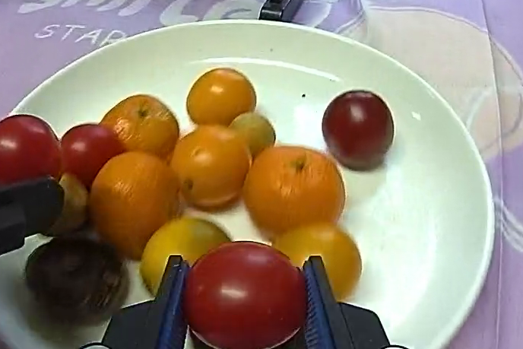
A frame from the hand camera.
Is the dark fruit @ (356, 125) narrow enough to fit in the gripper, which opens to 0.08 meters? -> Yes.
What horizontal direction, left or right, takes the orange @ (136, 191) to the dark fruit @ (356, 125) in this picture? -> right
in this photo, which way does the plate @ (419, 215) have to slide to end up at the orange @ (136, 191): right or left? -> left
